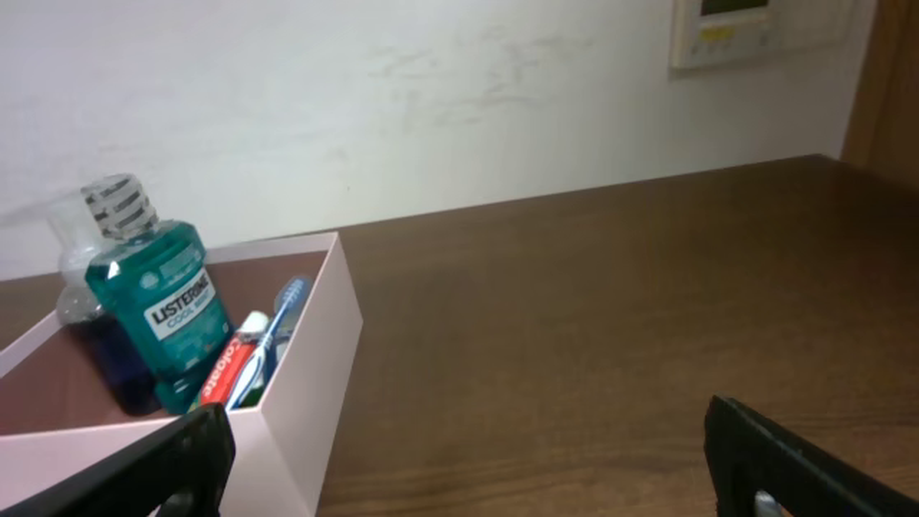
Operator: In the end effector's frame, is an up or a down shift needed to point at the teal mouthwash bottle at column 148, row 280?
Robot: down
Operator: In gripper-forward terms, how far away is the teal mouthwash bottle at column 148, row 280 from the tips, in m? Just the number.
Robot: 0.194
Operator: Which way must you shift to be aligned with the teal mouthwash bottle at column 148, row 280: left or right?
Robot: left
